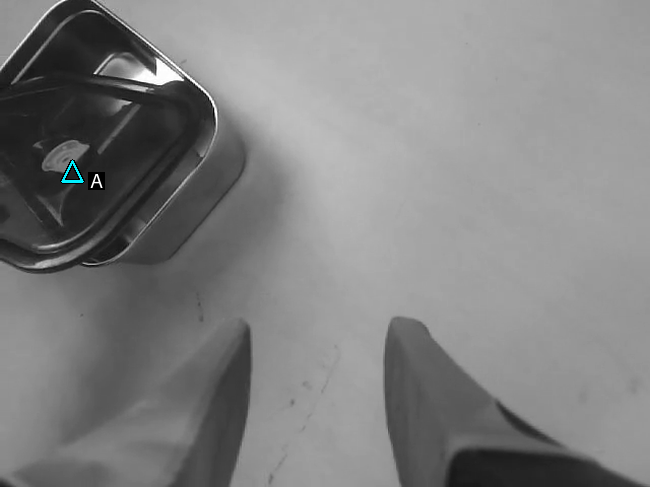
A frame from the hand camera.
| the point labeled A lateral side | Left. |
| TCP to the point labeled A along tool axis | 240 mm. |
